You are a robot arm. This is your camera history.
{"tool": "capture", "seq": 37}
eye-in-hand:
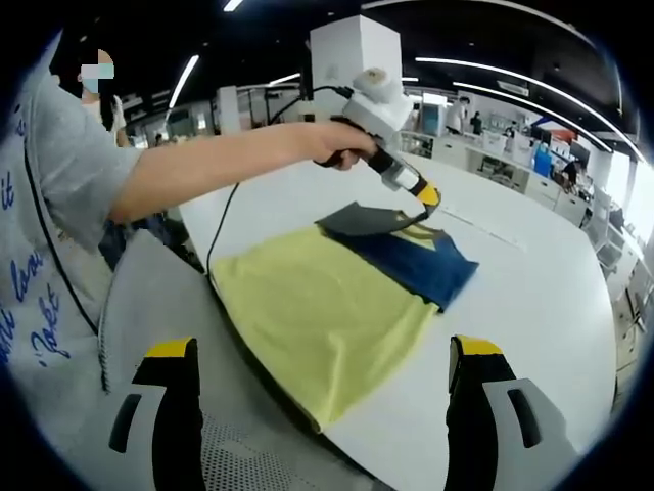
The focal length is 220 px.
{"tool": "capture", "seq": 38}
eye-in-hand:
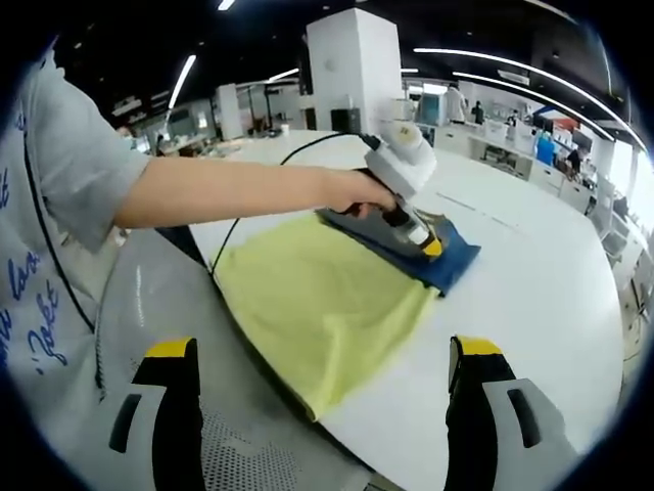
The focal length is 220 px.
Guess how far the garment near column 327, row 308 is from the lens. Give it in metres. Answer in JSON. {"result_m": 0.28}
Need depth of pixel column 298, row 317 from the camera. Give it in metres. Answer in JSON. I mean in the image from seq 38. {"result_m": 0.27}
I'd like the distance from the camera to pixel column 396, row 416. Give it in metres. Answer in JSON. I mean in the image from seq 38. {"result_m": 0.16}
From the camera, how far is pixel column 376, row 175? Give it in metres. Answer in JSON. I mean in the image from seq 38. {"result_m": 0.23}
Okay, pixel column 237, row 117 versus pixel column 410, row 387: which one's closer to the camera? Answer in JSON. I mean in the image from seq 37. {"result": "pixel column 410, row 387"}
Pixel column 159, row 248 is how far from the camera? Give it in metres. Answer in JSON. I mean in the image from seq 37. {"result_m": 0.30}
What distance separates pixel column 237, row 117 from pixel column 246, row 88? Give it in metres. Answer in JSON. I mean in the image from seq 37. {"result_m": 1.00}
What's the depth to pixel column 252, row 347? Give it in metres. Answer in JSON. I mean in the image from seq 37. {"result_m": 0.25}
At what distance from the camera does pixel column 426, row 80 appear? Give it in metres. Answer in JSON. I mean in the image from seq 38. {"result_m": 4.26}
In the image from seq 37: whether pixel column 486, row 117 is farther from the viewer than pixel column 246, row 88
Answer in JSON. {"result": false}
